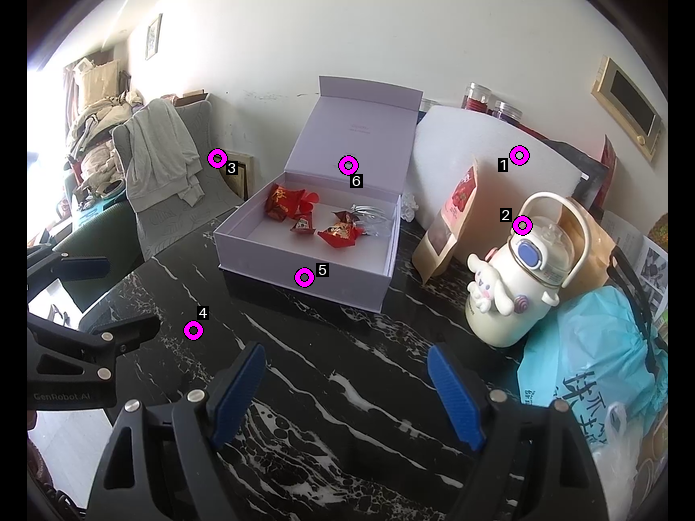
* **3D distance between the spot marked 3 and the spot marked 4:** 109.5 centimetres
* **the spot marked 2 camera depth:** 21.8 centimetres
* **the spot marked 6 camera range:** 42.4 centimetres
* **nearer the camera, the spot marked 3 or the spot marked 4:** The spot marked 4
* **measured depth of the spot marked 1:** 25.7 centimetres
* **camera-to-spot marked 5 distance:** 28.8 centimetres
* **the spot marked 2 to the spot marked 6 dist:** 31.7 centimetres
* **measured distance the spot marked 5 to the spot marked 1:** 34.8 centimetres
